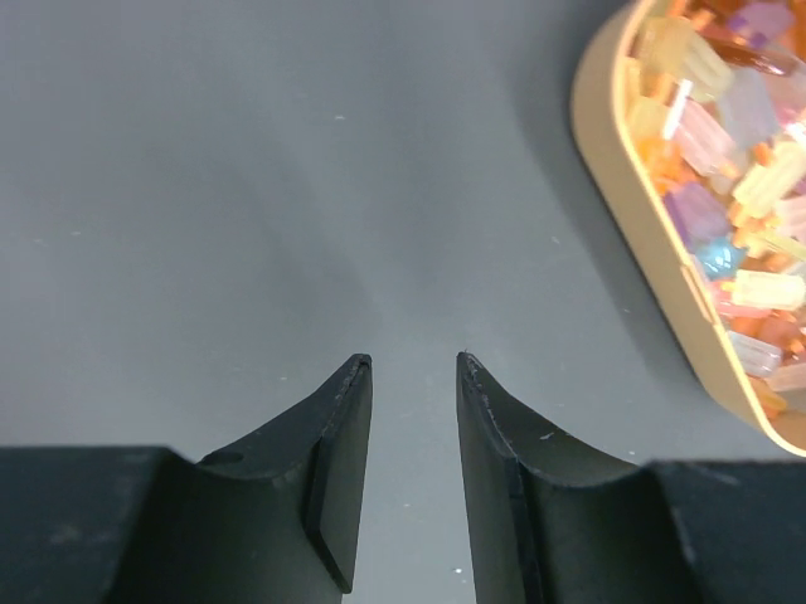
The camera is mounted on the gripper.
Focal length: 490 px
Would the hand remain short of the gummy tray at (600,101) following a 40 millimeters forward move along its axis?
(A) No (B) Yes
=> (B)
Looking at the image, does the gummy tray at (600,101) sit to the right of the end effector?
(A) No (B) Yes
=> (B)
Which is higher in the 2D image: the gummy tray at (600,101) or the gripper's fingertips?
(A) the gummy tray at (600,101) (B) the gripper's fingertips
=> (A)
